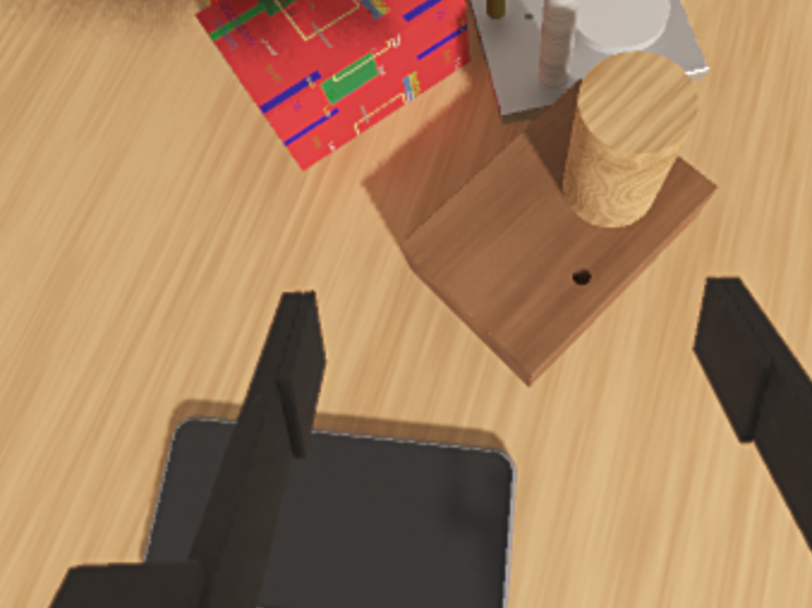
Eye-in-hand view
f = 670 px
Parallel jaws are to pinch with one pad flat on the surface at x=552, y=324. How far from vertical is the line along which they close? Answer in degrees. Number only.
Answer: 0
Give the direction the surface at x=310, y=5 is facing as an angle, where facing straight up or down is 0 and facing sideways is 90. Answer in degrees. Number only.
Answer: 0
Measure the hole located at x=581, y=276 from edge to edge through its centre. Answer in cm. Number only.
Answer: 0.8
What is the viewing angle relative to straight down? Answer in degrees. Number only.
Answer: 16
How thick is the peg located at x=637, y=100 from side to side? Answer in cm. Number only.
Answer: 3.9
